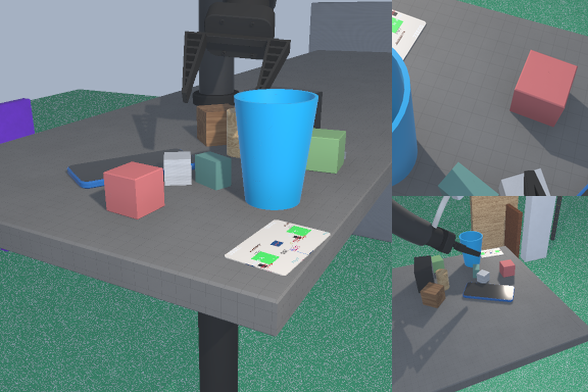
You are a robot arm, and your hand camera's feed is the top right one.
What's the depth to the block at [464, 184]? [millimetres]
223 mm.

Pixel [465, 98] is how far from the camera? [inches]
11.2 in.

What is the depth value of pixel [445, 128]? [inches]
10.7 in.

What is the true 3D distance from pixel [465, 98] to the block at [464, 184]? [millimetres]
85 mm.

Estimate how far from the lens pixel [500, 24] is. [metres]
0.323 m.

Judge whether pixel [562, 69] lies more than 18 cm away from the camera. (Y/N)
Y.

